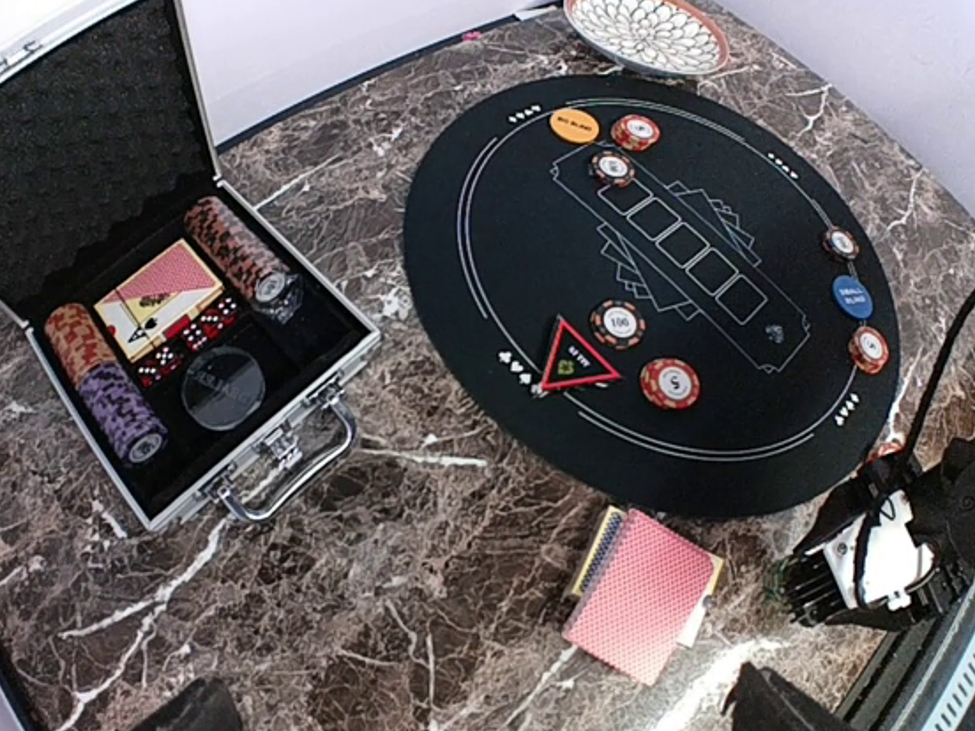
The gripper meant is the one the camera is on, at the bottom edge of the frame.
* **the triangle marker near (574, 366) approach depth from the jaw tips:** 351 millimeters.
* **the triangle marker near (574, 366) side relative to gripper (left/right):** Right.
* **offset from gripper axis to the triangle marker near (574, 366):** 73 millimeters to the right; 72 millimeters down.
